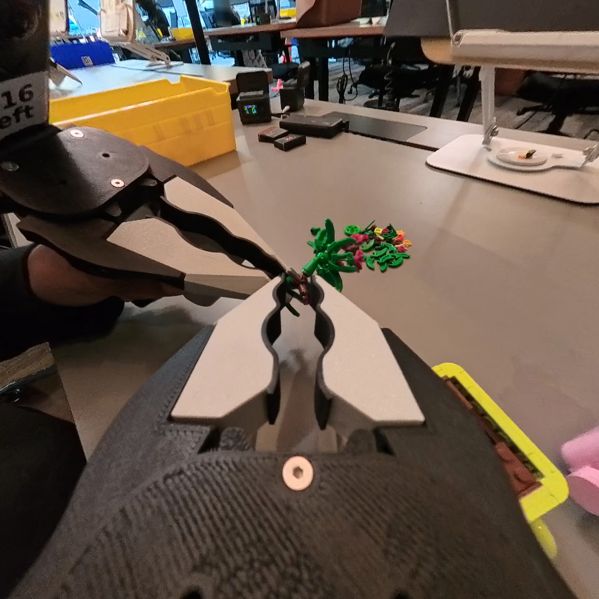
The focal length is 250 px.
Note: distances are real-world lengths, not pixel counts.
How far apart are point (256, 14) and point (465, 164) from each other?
2.551 m

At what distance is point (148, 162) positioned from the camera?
0.498 feet

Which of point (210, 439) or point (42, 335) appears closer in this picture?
point (210, 439)

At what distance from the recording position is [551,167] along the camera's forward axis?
354 millimetres

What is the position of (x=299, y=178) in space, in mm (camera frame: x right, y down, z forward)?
(0, -194, 405)

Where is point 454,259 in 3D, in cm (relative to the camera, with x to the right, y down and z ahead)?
(15.9, -4.1, 25.8)

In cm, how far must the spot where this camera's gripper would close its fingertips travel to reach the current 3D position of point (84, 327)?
19.1

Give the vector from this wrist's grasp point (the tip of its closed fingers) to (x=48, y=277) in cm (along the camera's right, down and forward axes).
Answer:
(-16.0, 0.0, 0.7)

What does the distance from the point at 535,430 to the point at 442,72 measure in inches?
86.20

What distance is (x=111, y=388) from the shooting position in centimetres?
19.1

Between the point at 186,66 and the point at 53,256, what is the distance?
125.4 centimetres

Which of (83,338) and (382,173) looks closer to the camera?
(83,338)

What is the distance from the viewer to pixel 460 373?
0.444 ft

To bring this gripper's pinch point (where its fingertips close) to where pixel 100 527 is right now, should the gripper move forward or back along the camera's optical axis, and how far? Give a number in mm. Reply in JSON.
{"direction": "back", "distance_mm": 110}

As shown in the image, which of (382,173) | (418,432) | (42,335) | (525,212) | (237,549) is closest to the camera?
(237,549)

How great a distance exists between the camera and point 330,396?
7.0cm

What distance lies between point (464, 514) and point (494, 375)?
172 mm

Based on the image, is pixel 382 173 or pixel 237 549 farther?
pixel 382 173

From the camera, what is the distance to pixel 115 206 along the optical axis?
0.134 m

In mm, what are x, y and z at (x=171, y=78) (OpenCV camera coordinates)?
(-423, -731, 833)

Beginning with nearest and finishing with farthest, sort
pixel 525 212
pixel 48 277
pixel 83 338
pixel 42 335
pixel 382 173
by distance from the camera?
pixel 48 277 < pixel 42 335 < pixel 83 338 < pixel 525 212 < pixel 382 173

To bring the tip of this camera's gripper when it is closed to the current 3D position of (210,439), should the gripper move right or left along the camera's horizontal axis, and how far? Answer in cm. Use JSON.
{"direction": "left", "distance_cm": 2.1}

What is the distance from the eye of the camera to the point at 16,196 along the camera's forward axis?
0.114 metres

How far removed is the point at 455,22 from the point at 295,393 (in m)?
0.467

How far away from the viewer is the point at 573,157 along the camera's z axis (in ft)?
1.200

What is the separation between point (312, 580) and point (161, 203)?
0.171 meters

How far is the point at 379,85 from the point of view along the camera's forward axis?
182.0cm
